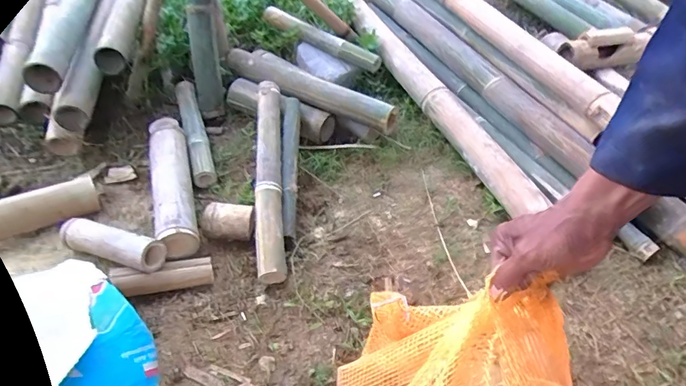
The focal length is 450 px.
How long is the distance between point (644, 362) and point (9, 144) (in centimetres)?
152.8

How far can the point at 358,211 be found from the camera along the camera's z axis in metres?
1.065

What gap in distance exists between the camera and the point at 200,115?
1.225 meters

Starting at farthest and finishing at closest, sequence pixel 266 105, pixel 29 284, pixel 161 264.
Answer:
pixel 266 105, pixel 161 264, pixel 29 284

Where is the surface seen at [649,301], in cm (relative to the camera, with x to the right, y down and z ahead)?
(60.4, 21.4, 88.7)

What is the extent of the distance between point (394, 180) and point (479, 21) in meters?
0.512

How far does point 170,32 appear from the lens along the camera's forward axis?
1.251 meters

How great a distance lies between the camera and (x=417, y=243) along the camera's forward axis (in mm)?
1006

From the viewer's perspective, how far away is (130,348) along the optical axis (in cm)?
65.6

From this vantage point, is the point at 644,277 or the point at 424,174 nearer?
the point at 644,277

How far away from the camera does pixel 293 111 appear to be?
113.2cm

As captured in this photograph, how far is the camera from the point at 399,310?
53.1cm

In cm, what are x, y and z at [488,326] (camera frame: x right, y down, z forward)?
(14.8, 13.6, 45.9)

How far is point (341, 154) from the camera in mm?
1163

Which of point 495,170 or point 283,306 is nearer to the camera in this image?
point 283,306

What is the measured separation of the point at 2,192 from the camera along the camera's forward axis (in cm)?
109.3

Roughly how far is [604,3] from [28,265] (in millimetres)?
1799

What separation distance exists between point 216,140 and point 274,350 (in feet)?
1.973

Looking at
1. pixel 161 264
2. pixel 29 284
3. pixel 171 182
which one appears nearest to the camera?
pixel 29 284

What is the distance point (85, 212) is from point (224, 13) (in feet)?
2.210

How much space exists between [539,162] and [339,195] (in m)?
0.473

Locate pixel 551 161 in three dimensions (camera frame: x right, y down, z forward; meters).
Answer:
(0.479, -0.073, 1.036)

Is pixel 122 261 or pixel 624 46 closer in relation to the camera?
pixel 122 261
